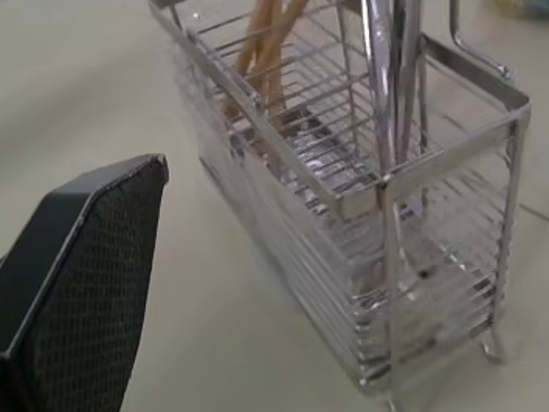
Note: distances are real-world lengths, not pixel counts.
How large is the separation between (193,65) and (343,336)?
16.4cm

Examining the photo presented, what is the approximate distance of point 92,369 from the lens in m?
0.07

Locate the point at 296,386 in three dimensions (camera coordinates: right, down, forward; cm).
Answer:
(1.1, 8.8, 31.0)

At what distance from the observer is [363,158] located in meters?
0.41

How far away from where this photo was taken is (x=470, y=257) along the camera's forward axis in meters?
0.31

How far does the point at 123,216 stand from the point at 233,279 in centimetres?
28.6

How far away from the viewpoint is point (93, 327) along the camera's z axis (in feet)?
0.24

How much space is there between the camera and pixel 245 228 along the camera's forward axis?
0.39 meters

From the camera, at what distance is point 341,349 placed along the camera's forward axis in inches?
12.05

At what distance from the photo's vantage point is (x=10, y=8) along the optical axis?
2.327 ft

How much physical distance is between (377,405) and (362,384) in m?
0.01

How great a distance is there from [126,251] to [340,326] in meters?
0.23

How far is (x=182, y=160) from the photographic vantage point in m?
0.45

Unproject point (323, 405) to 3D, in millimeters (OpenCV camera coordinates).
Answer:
(23, 94, 300)

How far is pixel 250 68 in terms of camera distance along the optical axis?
0.37 meters

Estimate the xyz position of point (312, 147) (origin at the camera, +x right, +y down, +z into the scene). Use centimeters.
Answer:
(2.6, -4.0, 41.3)
